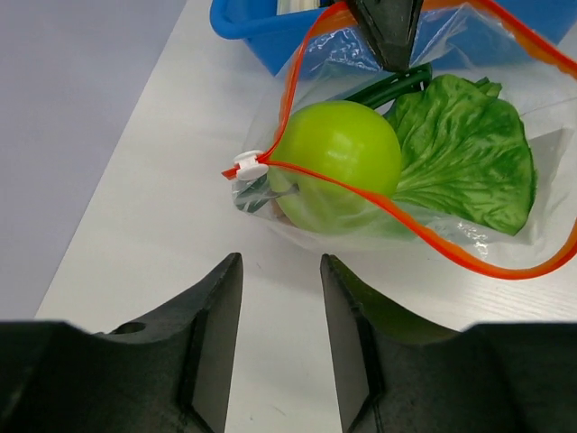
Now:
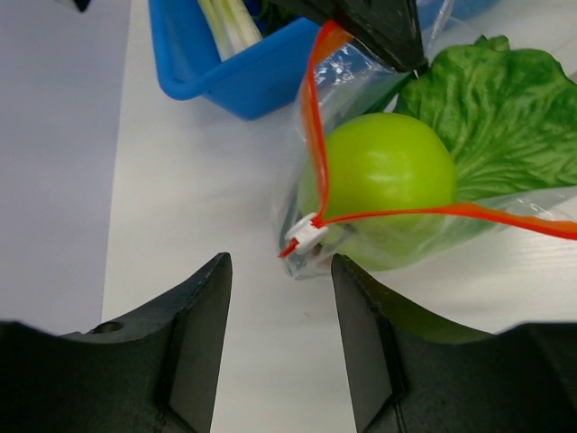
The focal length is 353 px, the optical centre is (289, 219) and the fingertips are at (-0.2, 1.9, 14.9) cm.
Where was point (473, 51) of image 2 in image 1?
[464, 86]
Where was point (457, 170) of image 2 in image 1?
[410, 180]
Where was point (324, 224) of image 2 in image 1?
[266, 163]
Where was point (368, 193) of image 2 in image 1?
[316, 160]
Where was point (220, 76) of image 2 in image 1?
[263, 27]
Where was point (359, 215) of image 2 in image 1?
[296, 167]
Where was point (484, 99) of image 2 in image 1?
[454, 130]
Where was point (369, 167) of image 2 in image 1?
[328, 141]
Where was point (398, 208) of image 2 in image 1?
[329, 177]
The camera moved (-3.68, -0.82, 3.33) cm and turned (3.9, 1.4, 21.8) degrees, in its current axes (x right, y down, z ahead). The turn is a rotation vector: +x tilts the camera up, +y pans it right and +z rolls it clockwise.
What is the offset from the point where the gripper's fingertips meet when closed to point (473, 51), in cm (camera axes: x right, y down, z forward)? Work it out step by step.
Same point in image 1: (464, 86)
Lens distortion: small
With the camera's turn undone = (464, 86) rotated by (-3.9, -1.4, -21.8) degrees = (394, 62)
Parallax in x = 394 − 473 = -79 px
Pixels from centre = 394 − 289 = 105 px
Depth = (focal length × move right − pixels from centre × move ahead) ÷ parallax = (353 × (-3.68) − 105 × 3.33) ÷ (-79) = (-1299.04 − 349.65) ÷ (-79) = -1648.69 ÷ (-79) = 20.9 cm
Right of the camera ≈ 11.1 cm
Down from the camera ≈ -10.1 cm
Offset = (right, down, depth) − fingertips = (11.1, -10.1, 20.9) − (-0.2, 1.9, 14.9) = (11.3, -12.0, 6.0) cm
Is that point where the fingertips would close? no
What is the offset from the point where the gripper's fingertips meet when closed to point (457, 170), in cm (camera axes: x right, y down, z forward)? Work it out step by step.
Same point in image 1: (410, 180)
Lens distortion: small
With the camera's turn undone = (410, 180) rotated by (-3.9, -1.4, -21.8) degrees = (381, 164)
Parallax in x = 381 − 457 = -76 px
Pixels from centre = 381 − 289 = 92 px
Depth = (focal length × move right − pixels from centre × move ahead) ÷ parallax = (353 × (-3.68) − 92 × 3.33) ÷ (-76) = (-1299.04 − 306.36) ÷ (-76) = -1605.4 ÷ (-76) = 21.1 cm
Right of the camera = (x − centre x) × depth ÷ focal length = (457 − 289) × 21.1 ÷ 353 = 10.0 cm
Down from the camera = (y − centre y) × depth ÷ focal length = (170 − 219) × 21.1 ÷ 353 = -2.9 cm
Offset = (right, down, depth) − fingertips = (10.0, -2.9, 21.1) − (-0.2, 1.9, 14.9) = (10.2, -4.8, 6.2) cm
Is that point where the fingertips would close? no
